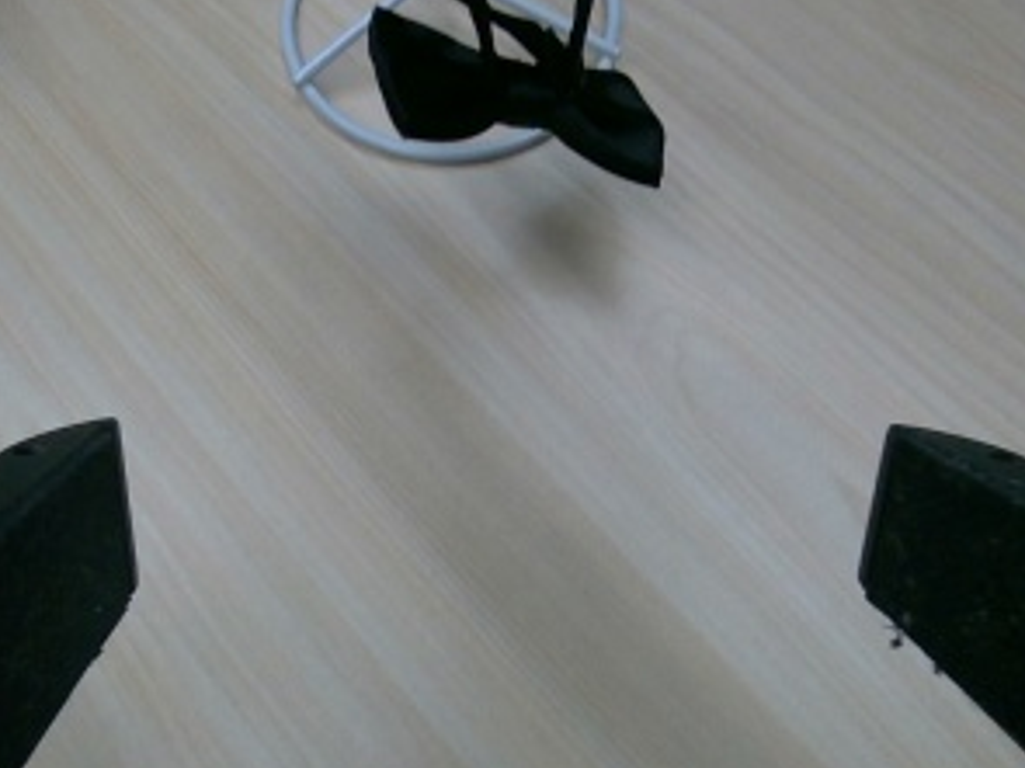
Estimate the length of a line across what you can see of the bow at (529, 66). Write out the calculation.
Real span ~ 8.2 cm
Opposite edges: (368, 34), (634, 87)
Apparent span = sqrt((634 - 368)**2 + (87 - 34)**2) = 271 px
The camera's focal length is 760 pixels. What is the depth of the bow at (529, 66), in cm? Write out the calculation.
Depth = focal length * real span / apparent span = 760 * 8.2 / 271 = 23.0 cm
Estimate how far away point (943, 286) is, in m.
0.26
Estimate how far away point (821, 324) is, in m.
0.26
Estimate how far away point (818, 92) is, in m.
0.29
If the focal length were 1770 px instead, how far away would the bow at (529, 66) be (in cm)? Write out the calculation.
Depth = focal length * real span / apparent span = 1770 * 8.2 / 271 = 53.6 cm
